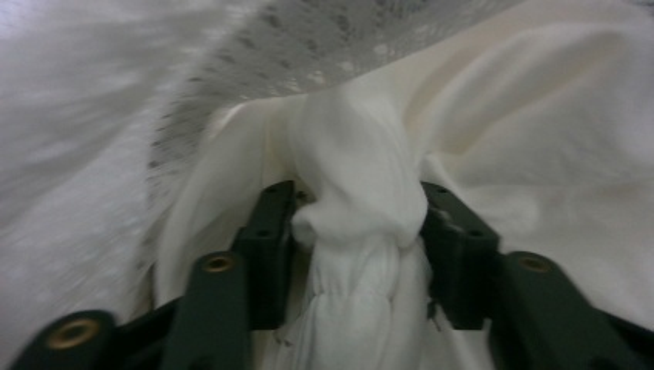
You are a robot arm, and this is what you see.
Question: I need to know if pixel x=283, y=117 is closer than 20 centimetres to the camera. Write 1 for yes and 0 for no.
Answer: 1

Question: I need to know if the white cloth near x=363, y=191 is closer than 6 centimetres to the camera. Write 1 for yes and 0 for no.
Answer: 0

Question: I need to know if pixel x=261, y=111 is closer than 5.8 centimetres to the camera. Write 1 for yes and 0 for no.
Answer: 0

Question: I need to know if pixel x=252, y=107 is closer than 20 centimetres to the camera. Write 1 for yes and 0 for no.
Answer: 1

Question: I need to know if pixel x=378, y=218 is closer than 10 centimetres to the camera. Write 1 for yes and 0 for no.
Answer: 1

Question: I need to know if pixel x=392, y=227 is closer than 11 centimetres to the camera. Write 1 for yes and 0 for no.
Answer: 1

